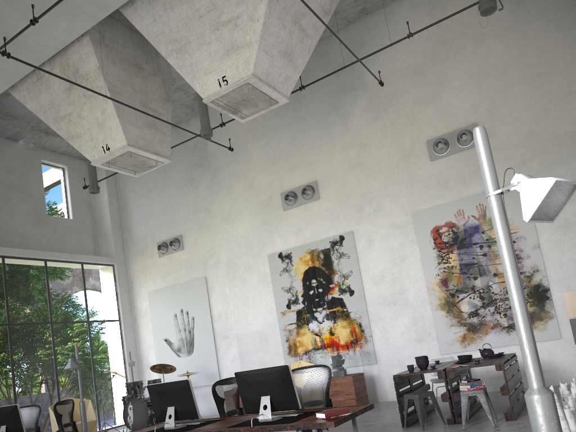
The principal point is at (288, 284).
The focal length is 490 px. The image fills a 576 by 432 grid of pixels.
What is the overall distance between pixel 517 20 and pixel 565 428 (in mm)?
9061

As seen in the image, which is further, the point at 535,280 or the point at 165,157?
the point at 165,157

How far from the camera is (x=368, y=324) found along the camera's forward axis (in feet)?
35.9

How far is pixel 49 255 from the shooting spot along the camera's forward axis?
13.5m

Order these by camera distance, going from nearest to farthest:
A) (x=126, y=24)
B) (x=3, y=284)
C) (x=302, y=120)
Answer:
(x=126, y=24), (x=302, y=120), (x=3, y=284)

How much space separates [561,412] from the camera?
134 inches

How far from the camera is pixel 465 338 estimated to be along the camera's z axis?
987 cm

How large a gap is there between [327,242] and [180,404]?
21.7 ft

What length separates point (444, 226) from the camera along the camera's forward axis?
10.2 meters

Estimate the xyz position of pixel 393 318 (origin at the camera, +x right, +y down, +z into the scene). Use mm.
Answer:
(2278, 721, 10674)

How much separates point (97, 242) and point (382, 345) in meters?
9.99

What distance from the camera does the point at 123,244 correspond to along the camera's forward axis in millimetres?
15786

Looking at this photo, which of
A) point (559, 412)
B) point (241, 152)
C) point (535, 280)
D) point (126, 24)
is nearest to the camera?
point (559, 412)

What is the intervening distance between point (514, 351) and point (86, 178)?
13590 mm

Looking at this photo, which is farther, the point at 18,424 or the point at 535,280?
the point at 535,280

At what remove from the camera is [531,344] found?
182 centimetres

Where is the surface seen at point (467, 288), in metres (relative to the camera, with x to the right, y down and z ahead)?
(3.58, 0.08, 9.89)

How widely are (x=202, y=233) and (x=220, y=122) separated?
3094 mm

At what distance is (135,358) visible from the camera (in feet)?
50.1

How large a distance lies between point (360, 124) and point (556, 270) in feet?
17.0

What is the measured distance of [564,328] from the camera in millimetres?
9000

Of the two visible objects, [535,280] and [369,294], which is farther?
[369,294]

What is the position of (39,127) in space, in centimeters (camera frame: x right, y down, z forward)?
(-690, -434, 1369)
